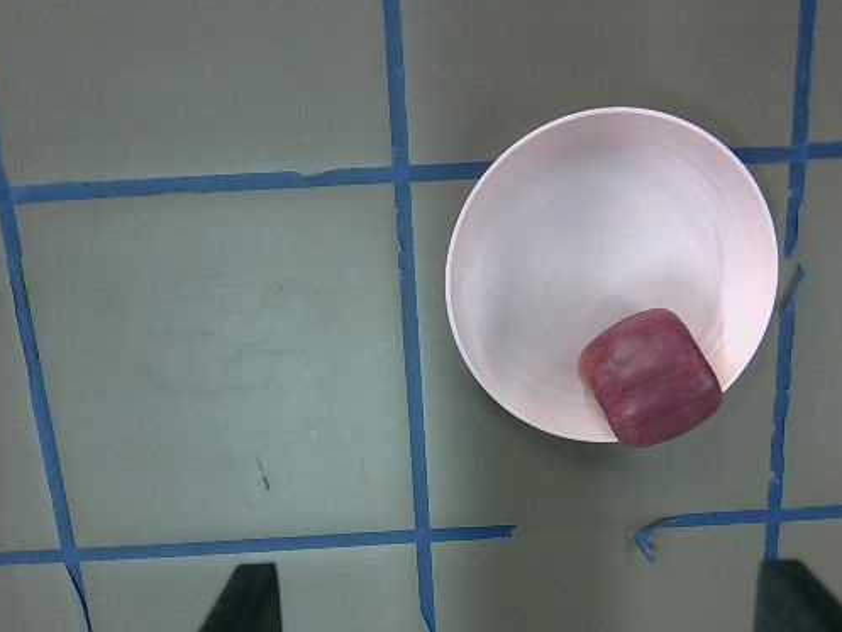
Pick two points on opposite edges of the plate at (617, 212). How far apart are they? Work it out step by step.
Real size ≈ 19.4 cm
Opposite edges: (456, 338), (763, 198)
Apparent size = sqrt((763 - 456)^2 + (338 - 198)^2) = 337 px
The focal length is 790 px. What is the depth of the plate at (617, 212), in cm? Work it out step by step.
Depth = focal length * real size / apparent size = 790 * 19.4 / 337 = 45.5 cm
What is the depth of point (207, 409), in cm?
50.8
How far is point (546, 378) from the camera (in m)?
0.497
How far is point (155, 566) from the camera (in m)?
0.536
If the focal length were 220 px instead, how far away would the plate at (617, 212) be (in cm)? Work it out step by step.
Depth = focal length * real size / apparent size = 220 * 19.4 / 337 = 12.7 cm
